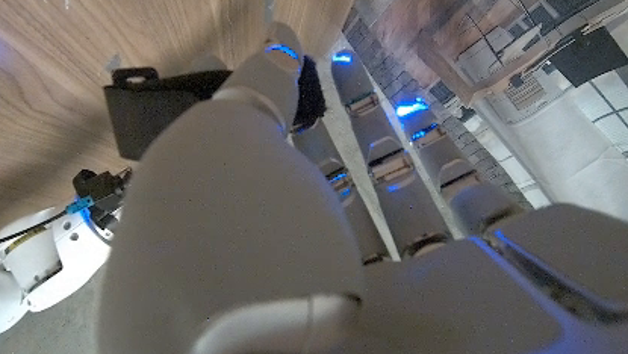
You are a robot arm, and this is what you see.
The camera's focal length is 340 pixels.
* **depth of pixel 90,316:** 72.9 cm
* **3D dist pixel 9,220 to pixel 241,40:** 39.0 cm
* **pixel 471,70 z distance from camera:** 62.5 cm
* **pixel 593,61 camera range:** 49.6 cm
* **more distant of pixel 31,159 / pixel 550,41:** pixel 550,41
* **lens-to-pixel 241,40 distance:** 49.9 cm
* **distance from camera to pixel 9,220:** 40.9 cm
